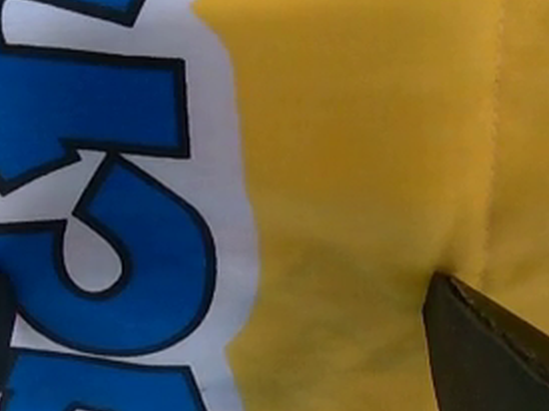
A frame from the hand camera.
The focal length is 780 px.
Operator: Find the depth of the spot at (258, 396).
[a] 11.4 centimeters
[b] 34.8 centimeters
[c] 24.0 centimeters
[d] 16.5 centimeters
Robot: [d]
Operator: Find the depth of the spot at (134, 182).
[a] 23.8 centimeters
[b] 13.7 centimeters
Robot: [b]
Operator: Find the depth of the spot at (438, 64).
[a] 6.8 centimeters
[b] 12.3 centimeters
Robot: [b]
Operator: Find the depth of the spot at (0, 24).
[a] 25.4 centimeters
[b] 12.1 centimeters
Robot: [b]
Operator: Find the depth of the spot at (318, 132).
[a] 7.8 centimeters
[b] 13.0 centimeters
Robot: [b]
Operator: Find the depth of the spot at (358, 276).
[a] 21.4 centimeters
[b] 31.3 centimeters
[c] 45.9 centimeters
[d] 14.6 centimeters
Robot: [d]
